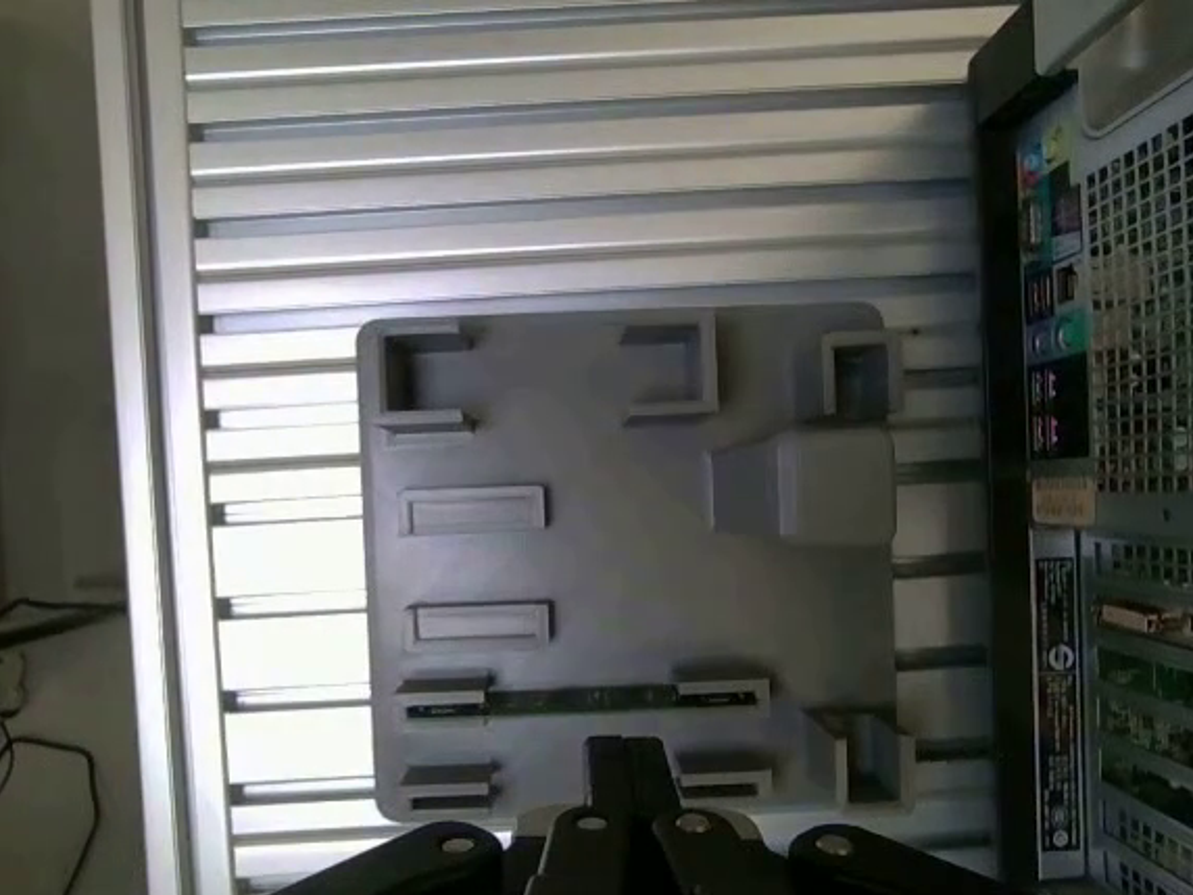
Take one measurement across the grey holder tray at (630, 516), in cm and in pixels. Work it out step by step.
Physical span ≈ 21.7 cm
Edges: (367, 571), (890, 554)
Span in pixels = √((890 − 367)² + (571 − 554)²) = 523 px
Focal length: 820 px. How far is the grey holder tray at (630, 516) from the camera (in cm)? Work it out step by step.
Depth = focal length × physical span ÷ span in pixels = 820 × 21.7 ÷ 523 = 34.0 cm
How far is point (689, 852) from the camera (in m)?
0.100
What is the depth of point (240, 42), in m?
0.347
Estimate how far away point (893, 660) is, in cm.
34.3
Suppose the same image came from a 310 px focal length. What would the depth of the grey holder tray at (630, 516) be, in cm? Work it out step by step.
Depth = focal length × physical span ÷ span in pixels = 310 × 21.7 ÷ 523 = 12.9 cm
